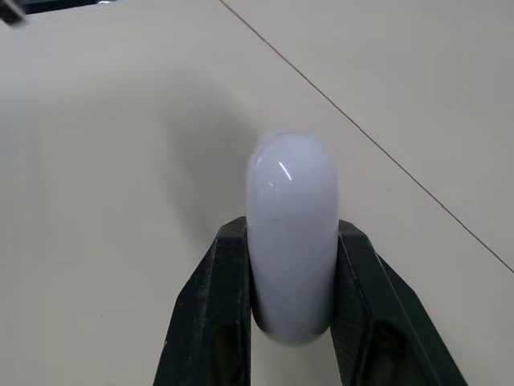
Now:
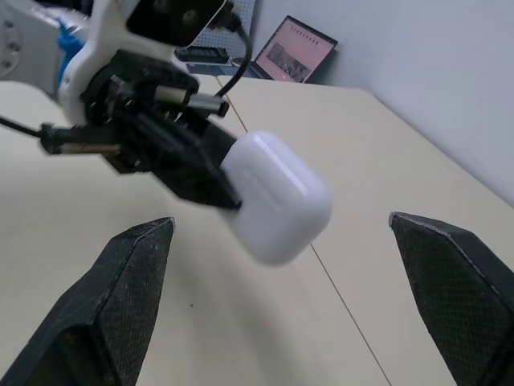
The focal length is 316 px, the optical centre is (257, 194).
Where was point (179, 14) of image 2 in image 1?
out of view
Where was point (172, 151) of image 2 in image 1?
moved
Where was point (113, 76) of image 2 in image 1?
out of view
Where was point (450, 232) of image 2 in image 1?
on the gripper
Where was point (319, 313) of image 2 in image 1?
[413, 231]
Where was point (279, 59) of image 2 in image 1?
out of view
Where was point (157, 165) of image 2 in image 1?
moved
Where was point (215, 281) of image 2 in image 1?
hidden
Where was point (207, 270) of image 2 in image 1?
hidden
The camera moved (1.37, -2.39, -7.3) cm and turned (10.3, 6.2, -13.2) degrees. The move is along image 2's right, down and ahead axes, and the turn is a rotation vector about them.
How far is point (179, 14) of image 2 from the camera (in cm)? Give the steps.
In image 1: out of view, so can't triangulate
Depth ≈ 15.3 cm
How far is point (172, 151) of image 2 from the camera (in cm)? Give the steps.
In image 1: it moved, so can't triangulate
Depth ≈ 12.4 cm
